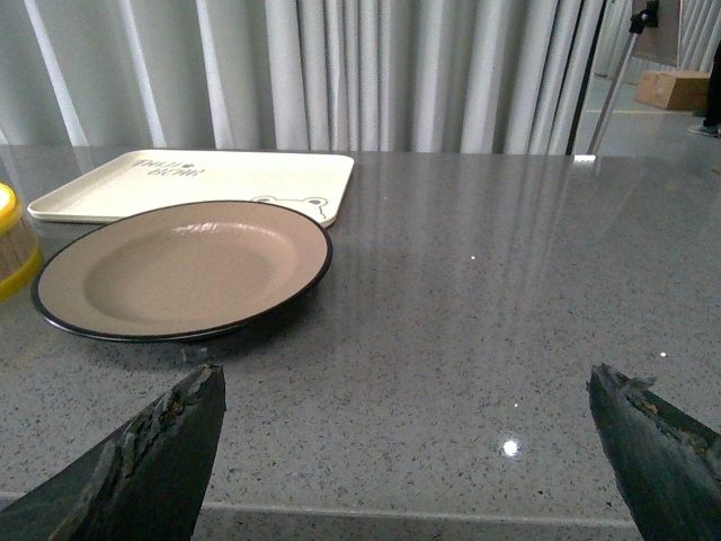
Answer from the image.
Which way should the end effector shift to line up with the plate near (x=192, y=271), left or right?
Left.
How far must you still advance to be level with the plate near (x=192, y=271) (centimeters)?
About 26.7 cm.
